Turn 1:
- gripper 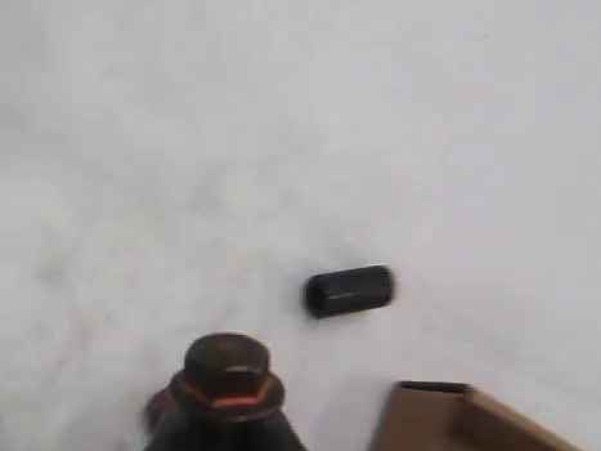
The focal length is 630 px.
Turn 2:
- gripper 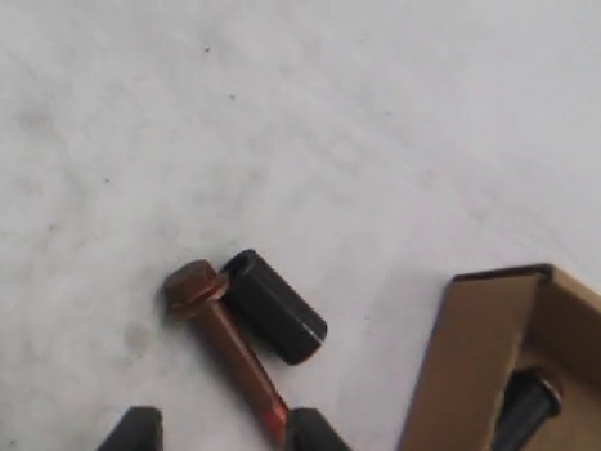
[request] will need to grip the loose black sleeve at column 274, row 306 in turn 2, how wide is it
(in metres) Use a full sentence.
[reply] The loose black sleeve at column 274, row 306 in turn 2 measures 0.017 m across.
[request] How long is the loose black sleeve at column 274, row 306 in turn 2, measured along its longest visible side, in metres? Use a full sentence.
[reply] Physically, the loose black sleeve at column 274, row 306 in turn 2 is about 0.037 m in length.
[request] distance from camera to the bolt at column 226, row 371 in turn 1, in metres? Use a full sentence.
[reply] The estimated depth of the bolt at column 226, row 371 in turn 1 from the camera is 0.100 m.
